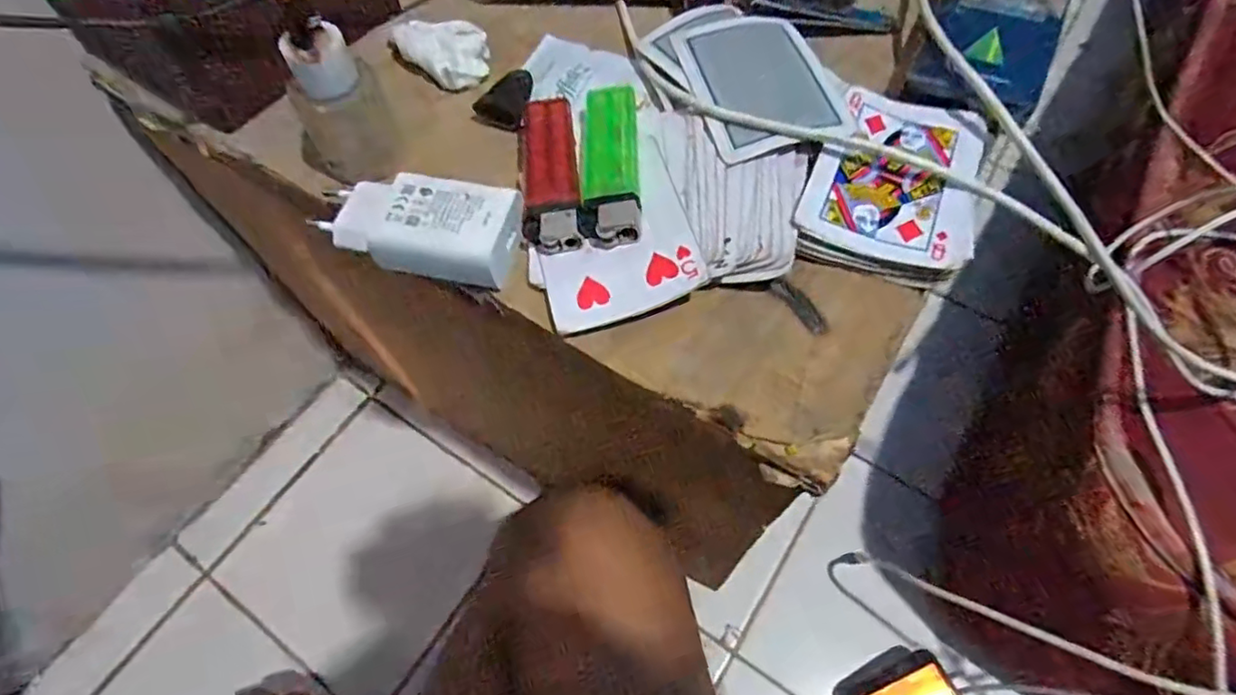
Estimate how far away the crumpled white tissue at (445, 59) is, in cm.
31.7
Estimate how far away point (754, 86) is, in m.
0.281
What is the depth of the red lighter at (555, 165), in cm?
26.6
